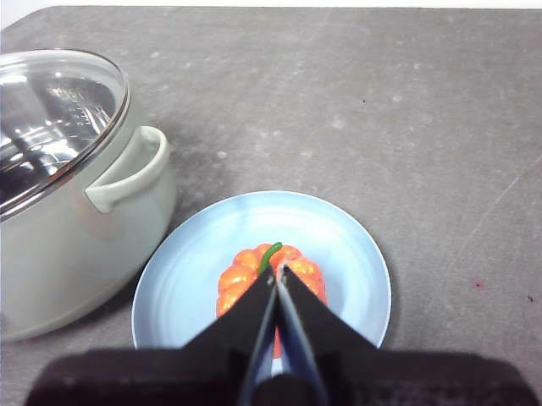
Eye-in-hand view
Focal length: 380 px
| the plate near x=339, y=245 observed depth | 339 mm. |
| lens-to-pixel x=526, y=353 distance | 268 mm. |
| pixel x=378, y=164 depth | 411 mm. |
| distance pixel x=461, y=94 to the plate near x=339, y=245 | 278 mm. |
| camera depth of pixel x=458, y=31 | 579 mm. |
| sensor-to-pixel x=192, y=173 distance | 436 mm. |
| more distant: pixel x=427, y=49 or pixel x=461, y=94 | Pixel x=427, y=49. |
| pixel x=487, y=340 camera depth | 277 mm. |
